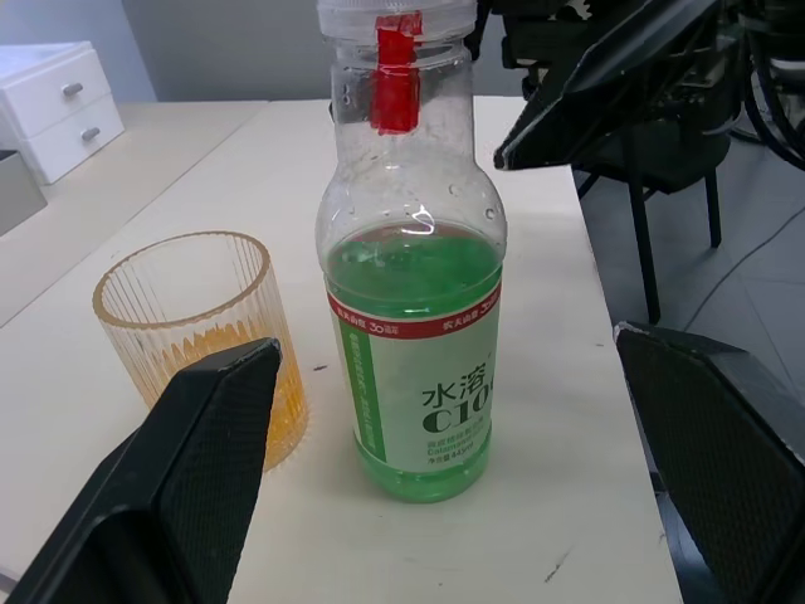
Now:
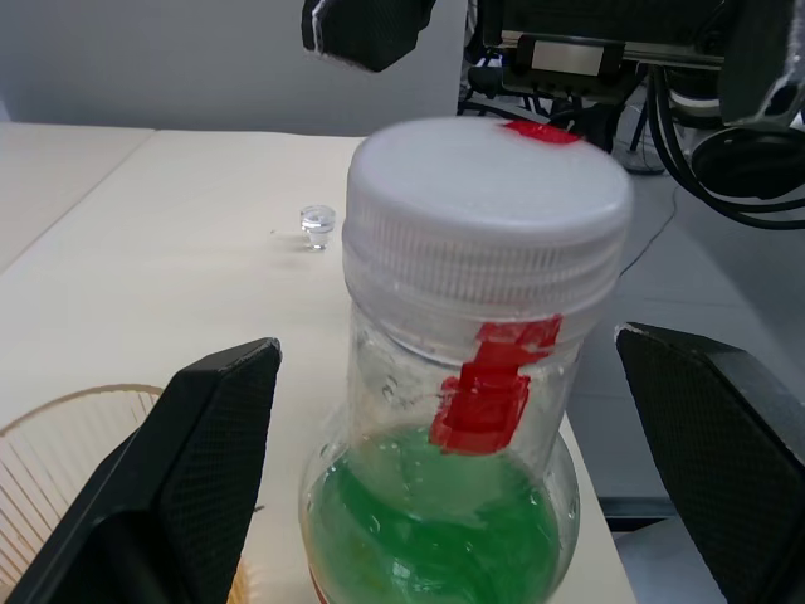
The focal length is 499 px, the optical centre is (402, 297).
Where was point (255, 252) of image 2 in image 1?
hidden
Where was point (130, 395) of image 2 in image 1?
[220, 238]
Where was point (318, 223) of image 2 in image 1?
hidden
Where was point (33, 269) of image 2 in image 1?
[169, 203]
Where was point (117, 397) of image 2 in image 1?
[211, 239]
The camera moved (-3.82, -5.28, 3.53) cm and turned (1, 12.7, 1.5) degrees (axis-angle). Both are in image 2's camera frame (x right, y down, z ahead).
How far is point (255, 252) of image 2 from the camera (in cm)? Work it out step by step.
In image 1: hidden, so can't triangulate
Estimated depth ≈ 40.6 cm
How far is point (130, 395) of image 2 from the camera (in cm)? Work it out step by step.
In image 1: (220, 238)
Lens distortion: small
Without the rotation = (220, 238) rotated by (-1, -12.7, -1.5) degrees = (80, 247)
Shift in y = 247 - 395 = -148 px
Pixels from centre = 247 - 297 = -50 px
Depth = (focal length × move down - pixels from centre × move ahead) / shift = (499 × (-5.28) - (-50) × 3.53) / (-148) = (-2634.72 - (-176.5)) / (-148) = -2458.22 / (-148) = 16.6 cm
